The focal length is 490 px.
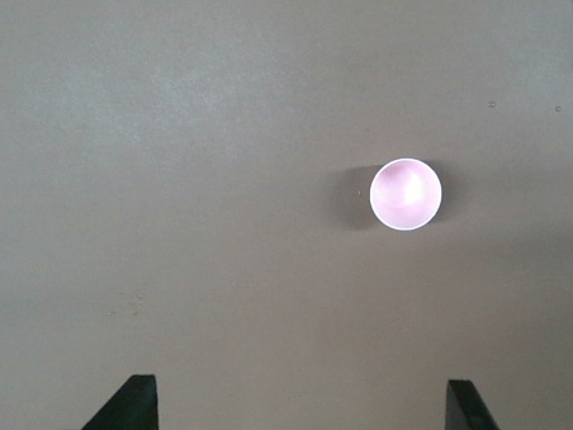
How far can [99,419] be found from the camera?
0.130 metres

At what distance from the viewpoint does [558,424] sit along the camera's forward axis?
627mm

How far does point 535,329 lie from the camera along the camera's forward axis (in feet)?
1.997

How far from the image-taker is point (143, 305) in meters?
0.663

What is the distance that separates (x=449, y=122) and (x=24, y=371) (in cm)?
65.2

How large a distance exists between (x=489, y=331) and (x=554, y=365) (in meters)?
0.101

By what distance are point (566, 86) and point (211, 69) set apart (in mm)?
424

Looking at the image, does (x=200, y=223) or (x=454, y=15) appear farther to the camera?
(x=200, y=223)

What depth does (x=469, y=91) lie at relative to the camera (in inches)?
22.41

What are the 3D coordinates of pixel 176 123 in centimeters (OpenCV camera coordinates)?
(-13.2, -11.1, 61.6)

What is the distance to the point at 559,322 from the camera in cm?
60.4

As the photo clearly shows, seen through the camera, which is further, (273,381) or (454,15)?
(273,381)

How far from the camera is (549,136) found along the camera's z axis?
1.859 feet

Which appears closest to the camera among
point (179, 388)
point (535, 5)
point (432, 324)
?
point (535, 5)

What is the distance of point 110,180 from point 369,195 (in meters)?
0.324

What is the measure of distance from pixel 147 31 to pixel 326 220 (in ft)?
1.019

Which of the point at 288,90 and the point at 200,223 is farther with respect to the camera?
the point at 200,223

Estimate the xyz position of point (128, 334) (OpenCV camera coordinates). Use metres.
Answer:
(-0.209, 0.159, 0.673)

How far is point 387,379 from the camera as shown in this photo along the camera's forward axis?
0.643m

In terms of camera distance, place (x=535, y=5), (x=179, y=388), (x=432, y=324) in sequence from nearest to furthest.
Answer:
(x=535, y=5)
(x=432, y=324)
(x=179, y=388)

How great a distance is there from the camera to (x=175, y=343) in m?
0.667

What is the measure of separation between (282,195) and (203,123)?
130 millimetres

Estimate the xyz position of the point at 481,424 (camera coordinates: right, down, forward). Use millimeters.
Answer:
(49, 53, 118)
